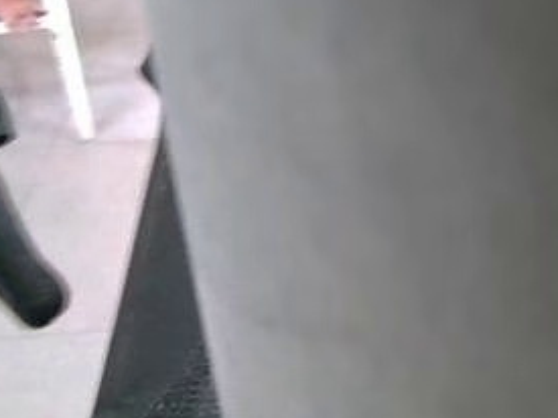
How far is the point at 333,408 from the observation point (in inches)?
2.22

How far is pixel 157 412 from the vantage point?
7.4 cm

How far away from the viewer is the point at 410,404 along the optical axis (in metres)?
0.053

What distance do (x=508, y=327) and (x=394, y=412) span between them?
10mm

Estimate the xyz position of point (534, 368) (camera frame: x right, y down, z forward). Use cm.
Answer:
(1.6, 1.0, 4.9)

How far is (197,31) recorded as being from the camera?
5.1 cm

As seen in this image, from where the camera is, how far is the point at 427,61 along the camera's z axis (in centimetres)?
4.3

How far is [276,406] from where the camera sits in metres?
0.060

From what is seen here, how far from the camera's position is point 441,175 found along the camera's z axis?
0.150 feet

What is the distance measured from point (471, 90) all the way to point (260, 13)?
1.3cm

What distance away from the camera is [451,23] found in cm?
4.2

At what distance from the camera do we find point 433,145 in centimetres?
4.5

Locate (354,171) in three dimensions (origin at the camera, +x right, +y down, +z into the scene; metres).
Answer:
(0.004, -0.002, 0.048)

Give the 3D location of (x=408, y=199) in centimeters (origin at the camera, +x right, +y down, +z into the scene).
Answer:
(0.8, -0.1, 4.7)

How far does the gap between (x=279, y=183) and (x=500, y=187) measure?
1.4 cm
